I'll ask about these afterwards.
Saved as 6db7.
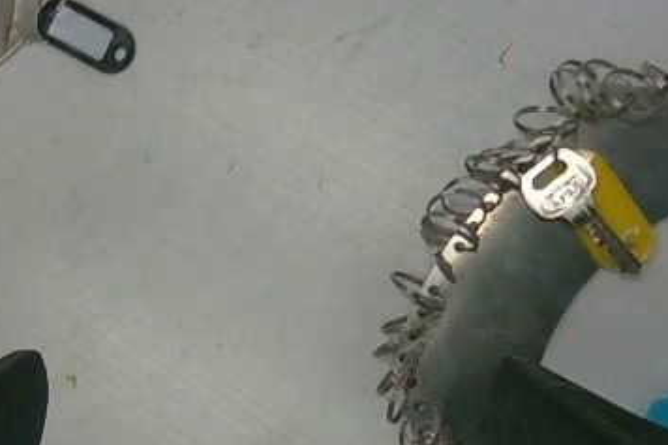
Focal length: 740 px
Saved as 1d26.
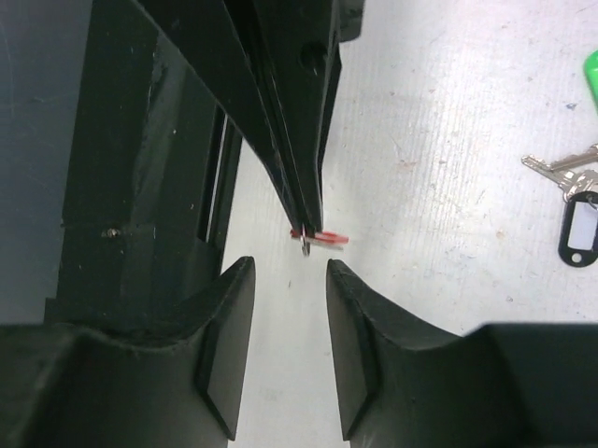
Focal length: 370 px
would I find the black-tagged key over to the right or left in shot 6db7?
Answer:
Left
